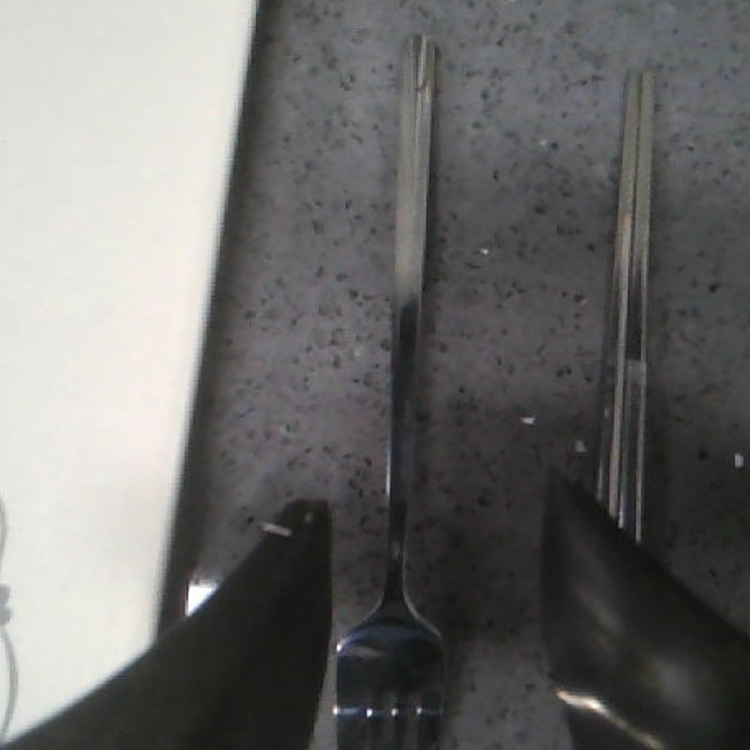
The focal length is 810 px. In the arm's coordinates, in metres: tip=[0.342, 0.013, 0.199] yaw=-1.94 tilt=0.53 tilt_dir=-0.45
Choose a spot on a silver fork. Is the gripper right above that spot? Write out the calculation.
Silver fork: at (392, 655)
Going straight down, the gripper lands at: (431, 522)
Offset right in the image ≈ -0.010 m
Offset up in the image ≈ -0.027 m
Image right, in the arm's axes = (cos(yaw), sin(yaw)) = (cos(-1.94), sin(-1.94)) = (-0.361, -0.933)
Image up, in the arm's axes = (-sin(yaw), cos(yaw)) = (0.933, -0.361)
Move = offset right × image right + offset up × image up = -0.010 × (-0.361, -0.933) + (-0.027) × (0.933, -0.361) = (-0.022, 0.019) m
New position = tip + move = (0.342, 0.013) + (-0.022, 0.019) = (0.320, 0.032) m
Length of the move = √((-0.022)² + 0.019²) = 0.029 m
Lined up (within 0.02 m)? 0.029 ≥ 0.02, so no
